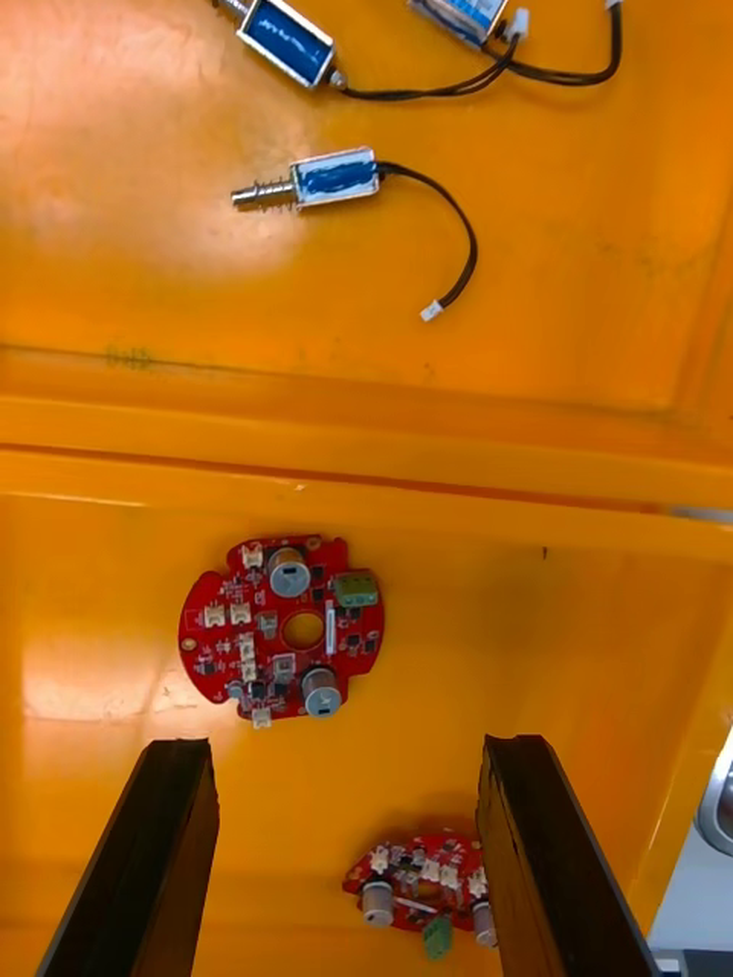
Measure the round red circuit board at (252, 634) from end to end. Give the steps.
Real size ~ 9.1 cm
Endpoints: (179, 647), (382, 612)
Apparent size = sqrt((382 - 179)**2 + (647 - 612)**2) = 206 px
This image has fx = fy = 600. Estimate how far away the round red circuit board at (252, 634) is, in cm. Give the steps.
Depth = focal length * real size / apparent size = 600 * 9.1 / 206 = 26.5 cm
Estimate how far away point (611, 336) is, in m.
0.247
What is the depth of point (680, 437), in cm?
23.6
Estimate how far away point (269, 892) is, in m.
0.326
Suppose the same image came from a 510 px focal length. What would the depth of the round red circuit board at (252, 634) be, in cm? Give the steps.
Depth = focal length * real size / apparent size = 510 * 9.1 / 206 = 22.5 cm
